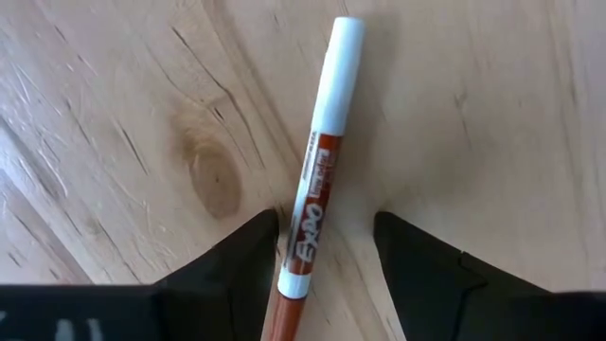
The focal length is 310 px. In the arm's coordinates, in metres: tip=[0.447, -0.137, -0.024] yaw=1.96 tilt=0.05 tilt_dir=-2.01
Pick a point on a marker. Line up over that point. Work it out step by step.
Marker: at (342, 60)
Where the gripper would land: (333, 226)
Offset right in the image: about 0.001 m
Offset up in the image: about 0.056 m
Image right, in the arm's axes = (cos(yaw), sin(yaw)) = (cos(1.96), sin(1.96)) = (-0.379, 0.925)
Image up, in the arm's axes = (-sin(yaw), cos(yaw)) = (-0.925, -0.379)
Move = offset right * image right + offset up * image up = 0.001 * (-0.379, 0.925) + 0.056 * (-0.925, -0.379) = (-0.052, -0.020) m
New position = tip + move = (0.447, -0.137) + (-0.052, -0.020) = (0.395, -0.157) m
Length of the move = sqrt((-0.052)^2 + (-0.020)^2) = 0.056 m
Already lined up (within 0.02 m)? 0.056 >= 0.02, so no
